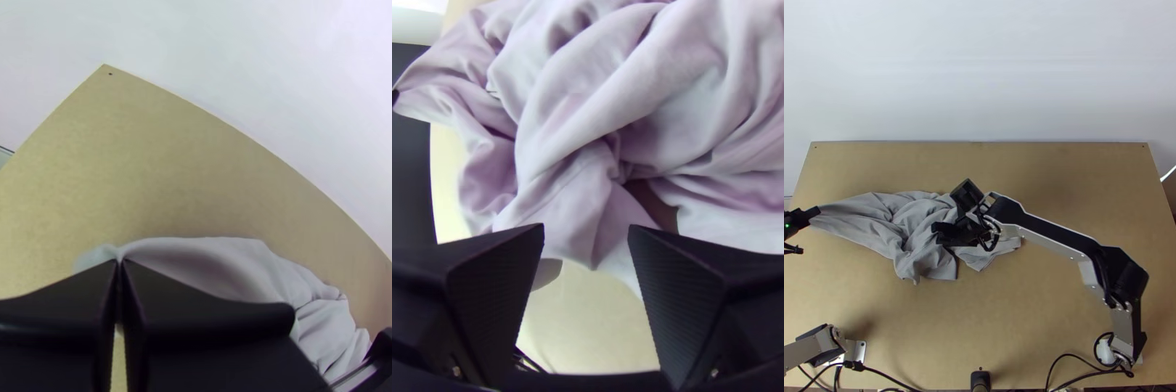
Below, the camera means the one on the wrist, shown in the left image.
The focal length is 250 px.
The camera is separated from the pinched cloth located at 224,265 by 236 millimeters.
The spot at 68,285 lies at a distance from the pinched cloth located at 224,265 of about 190 millimeters.
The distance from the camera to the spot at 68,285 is 61 millimeters.
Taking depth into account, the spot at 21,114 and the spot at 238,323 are 636 millimeters apart.
